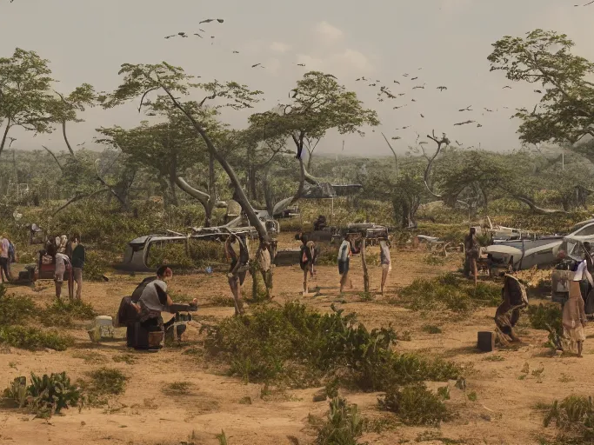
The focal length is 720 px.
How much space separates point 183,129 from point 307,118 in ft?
34.1

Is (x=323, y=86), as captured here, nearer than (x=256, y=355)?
No

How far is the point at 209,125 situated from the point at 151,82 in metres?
14.1

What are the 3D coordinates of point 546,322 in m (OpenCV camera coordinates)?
(4.62, 1.86, 13.56)

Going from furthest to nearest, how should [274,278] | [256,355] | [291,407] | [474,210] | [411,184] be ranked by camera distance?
1. [474,210]
2. [411,184]
3. [274,278]
4. [256,355]
5. [291,407]

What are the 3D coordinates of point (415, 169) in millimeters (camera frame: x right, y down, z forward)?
(10226, -4556, 62904)

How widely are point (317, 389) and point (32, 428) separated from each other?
3741 millimetres

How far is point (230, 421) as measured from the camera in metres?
8.44

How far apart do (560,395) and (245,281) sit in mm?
12444

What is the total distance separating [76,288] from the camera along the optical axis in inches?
701

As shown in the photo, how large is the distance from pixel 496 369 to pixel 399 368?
1.61 metres

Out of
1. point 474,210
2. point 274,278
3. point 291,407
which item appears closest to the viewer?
point 291,407

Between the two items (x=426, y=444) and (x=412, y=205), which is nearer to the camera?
(x=426, y=444)

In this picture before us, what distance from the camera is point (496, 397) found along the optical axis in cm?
932

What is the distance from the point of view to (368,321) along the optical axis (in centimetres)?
1461

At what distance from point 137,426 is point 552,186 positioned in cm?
6936

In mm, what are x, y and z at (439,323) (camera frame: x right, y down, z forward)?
(2847, 2025, 14540)

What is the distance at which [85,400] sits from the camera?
355 inches

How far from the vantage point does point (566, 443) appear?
774 cm

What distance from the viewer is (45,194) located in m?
61.6

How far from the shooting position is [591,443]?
773cm

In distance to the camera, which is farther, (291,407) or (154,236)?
(154,236)

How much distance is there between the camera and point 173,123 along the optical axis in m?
42.6
